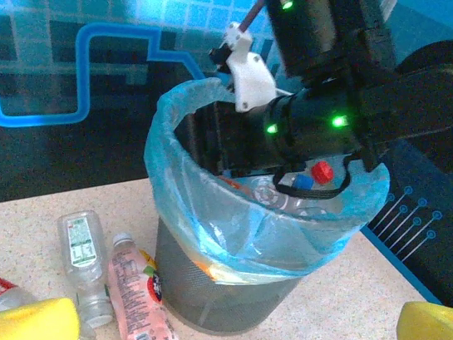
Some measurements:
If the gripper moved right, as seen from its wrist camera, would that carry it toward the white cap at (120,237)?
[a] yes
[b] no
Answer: b
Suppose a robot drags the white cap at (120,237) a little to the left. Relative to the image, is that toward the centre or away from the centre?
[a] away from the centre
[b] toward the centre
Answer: a
